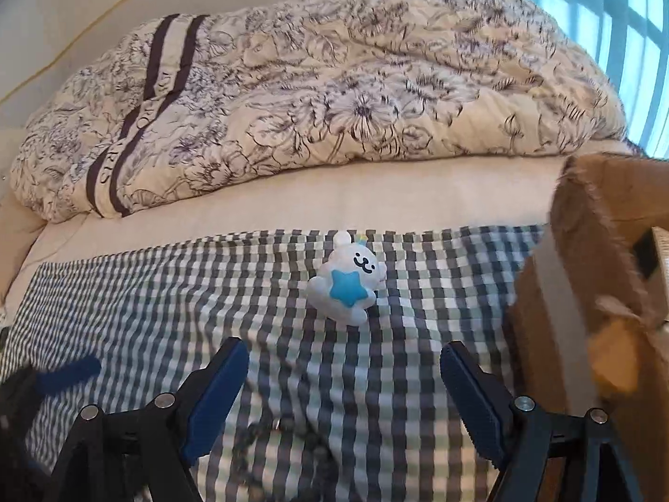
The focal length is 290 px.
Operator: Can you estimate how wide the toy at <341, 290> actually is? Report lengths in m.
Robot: approx. 0.045 m
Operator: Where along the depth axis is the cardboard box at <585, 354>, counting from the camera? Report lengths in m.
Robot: approx. 0.086 m
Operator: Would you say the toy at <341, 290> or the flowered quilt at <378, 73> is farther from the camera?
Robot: the flowered quilt
